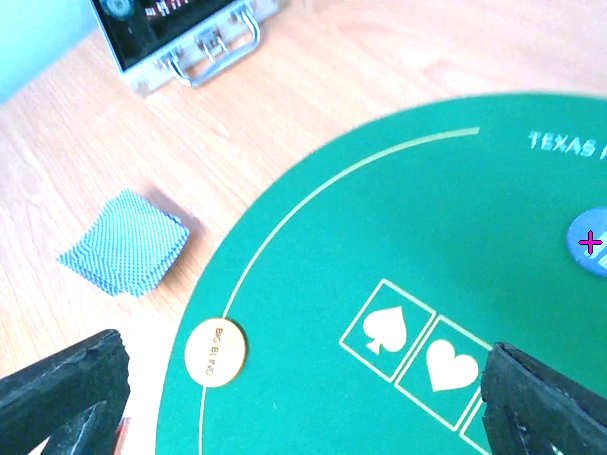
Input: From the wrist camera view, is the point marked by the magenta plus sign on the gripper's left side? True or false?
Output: False
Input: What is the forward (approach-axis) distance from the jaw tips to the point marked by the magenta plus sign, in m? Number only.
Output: 0.140
